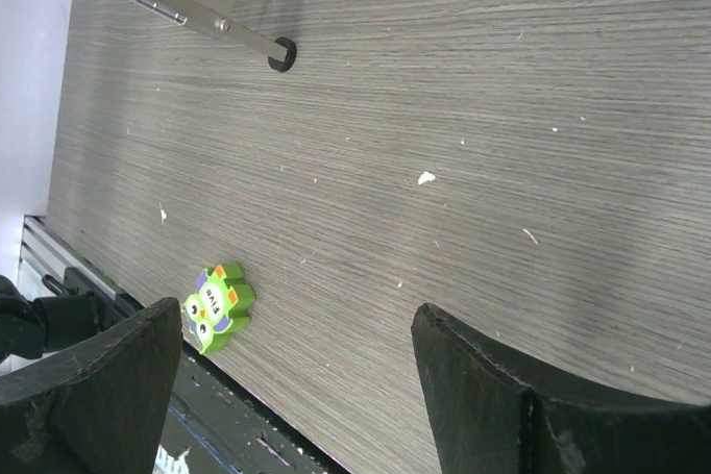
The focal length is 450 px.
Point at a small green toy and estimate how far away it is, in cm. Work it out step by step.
Position in the image: (220, 301)
Opposite edges: (204, 270), (231, 332)
Apparent span = sqrt((231 - 204)^2 + (332 - 270)^2) = 68 px
Real span ≈ 5.6 cm
Distance from the camera = focal length * real span / apparent span = 450 * 5.6 / 68 = 37.1 cm
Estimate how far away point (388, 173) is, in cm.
27.0
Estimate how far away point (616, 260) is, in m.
0.192
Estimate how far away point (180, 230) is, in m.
0.421
